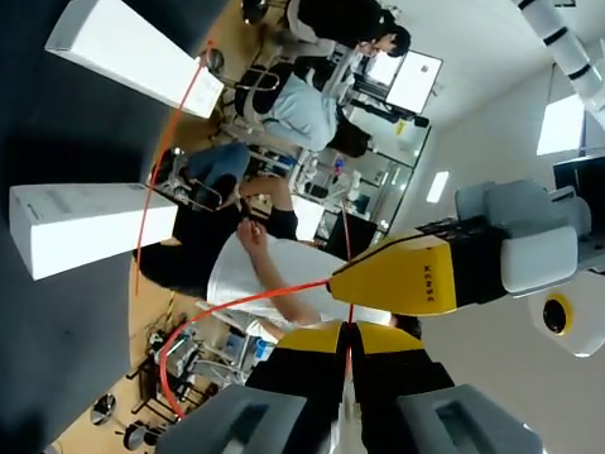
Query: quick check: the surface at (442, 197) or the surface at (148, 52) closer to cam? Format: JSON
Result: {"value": "surface at (148, 52)"}
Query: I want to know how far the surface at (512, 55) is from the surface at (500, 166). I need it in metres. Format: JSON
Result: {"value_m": 1.36}
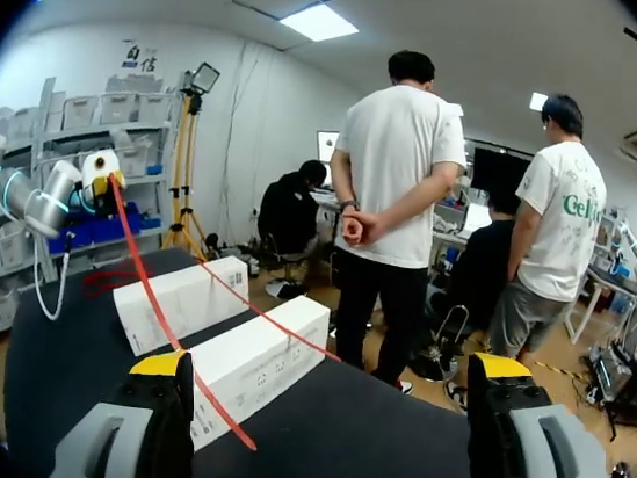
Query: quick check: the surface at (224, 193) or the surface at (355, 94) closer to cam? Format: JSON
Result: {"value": "surface at (224, 193)"}
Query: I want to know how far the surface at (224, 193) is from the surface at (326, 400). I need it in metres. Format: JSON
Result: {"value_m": 2.72}
